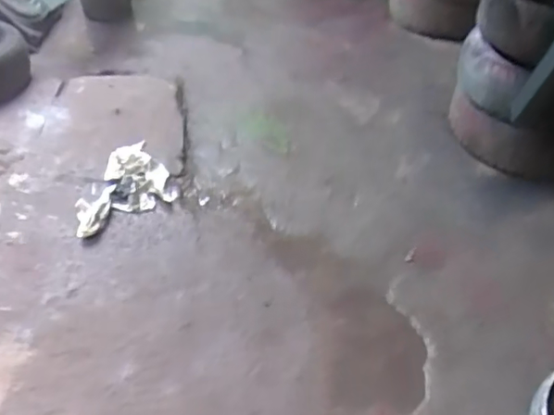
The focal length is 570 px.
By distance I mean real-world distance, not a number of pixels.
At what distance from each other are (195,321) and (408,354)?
0.57 m

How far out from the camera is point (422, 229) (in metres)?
1.80

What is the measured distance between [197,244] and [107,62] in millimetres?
1402

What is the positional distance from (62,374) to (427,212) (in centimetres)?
117.8

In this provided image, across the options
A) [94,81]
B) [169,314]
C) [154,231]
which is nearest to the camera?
[169,314]

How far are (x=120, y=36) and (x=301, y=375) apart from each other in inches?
73.52

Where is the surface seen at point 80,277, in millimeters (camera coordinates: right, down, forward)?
(-553, 197, 1591)

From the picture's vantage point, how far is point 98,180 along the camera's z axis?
183.6cm

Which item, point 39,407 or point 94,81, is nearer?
point 39,407

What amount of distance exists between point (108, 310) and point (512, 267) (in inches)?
46.68

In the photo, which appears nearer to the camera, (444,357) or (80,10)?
(444,357)

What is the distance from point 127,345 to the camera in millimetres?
1430

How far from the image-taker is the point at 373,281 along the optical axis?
1.67m

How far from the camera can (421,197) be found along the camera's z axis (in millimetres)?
1882

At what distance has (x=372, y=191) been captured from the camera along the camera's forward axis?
190.4 cm

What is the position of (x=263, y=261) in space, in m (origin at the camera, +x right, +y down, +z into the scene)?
(-0.040, 0.163, 1.705)

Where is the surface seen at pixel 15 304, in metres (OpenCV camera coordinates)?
(-0.694, 0.257, 1.501)

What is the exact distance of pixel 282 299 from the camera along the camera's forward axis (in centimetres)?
160.2

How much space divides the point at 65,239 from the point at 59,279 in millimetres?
153

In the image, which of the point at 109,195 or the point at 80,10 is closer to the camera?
the point at 109,195

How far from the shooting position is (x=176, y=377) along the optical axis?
137.0 cm

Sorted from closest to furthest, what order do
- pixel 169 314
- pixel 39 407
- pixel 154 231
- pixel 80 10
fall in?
pixel 39 407 → pixel 169 314 → pixel 154 231 → pixel 80 10

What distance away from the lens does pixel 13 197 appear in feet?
5.83
